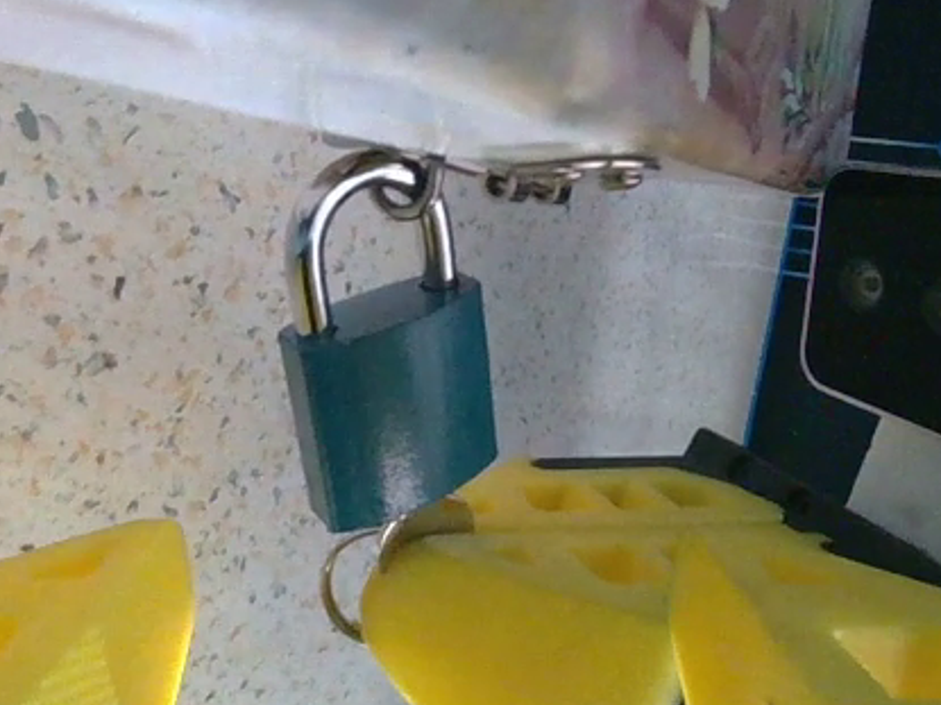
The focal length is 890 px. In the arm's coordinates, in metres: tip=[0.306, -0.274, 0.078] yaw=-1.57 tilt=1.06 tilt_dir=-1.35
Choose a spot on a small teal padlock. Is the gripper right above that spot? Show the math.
Small teal padlock: at (391, 406)
Going straight down, the gripper lands at: (30, 418)
Error right in the picture ~ 0.005 m
Error up in the picture ~ 0.014 m
Picture right, in the arm's axes = (cos(yaw), sin(yaw)) = (cos(-1.57), sin(-1.57)) = (0.001, -1.000)
Picture up, in the arm's axes = (-sin(yaw), cos(yaw)) = (1.000, 0.001)
Move = error right * picture right + error up * picture up = 0.005 * (0.001, -1.000) + 0.014 * (1.000, 0.001) = (0.014, -0.005) m
Target = tip + move = (0.306, -0.274) + (0.014, -0.005) = (0.320, -0.279) m
Distance to move = sqrt(0.014**2 + (-0.005)**2) = 0.015 m
Lined up (within 0.02 m)? 0.015 < 0.02, so yes
